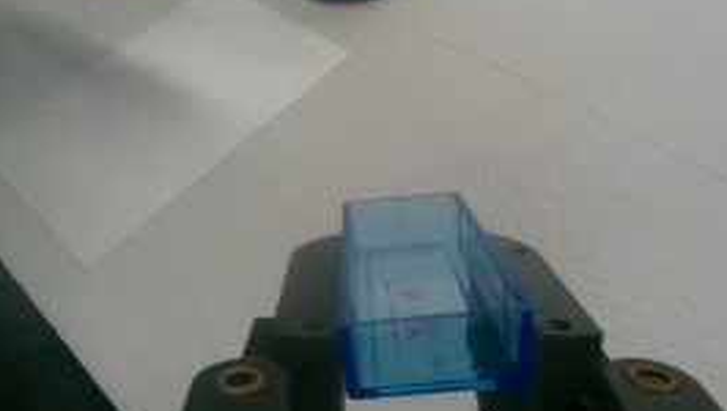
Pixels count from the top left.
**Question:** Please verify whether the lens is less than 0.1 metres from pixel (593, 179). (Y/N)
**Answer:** N

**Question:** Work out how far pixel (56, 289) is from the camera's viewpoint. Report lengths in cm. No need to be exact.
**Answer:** 22 centimetres

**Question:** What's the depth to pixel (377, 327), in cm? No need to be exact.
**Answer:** 8 centimetres

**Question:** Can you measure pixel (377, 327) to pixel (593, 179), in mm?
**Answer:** 166 millimetres

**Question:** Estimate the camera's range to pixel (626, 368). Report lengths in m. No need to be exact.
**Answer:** 0.07 metres

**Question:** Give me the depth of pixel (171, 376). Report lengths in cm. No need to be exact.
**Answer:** 19 centimetres

